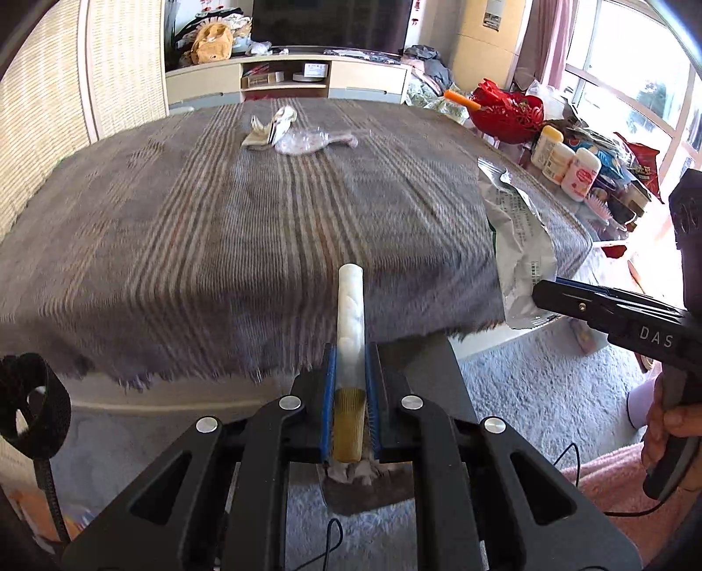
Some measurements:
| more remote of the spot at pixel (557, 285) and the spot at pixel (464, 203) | the spot at pixel (464, 203) |
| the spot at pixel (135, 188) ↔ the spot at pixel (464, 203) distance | 37 centimetres |
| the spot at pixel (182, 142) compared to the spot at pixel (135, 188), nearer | the spot at pixel (135, 188) |
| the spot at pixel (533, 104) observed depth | 46 centimetres |
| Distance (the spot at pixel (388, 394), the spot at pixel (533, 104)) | 77 centimetres |
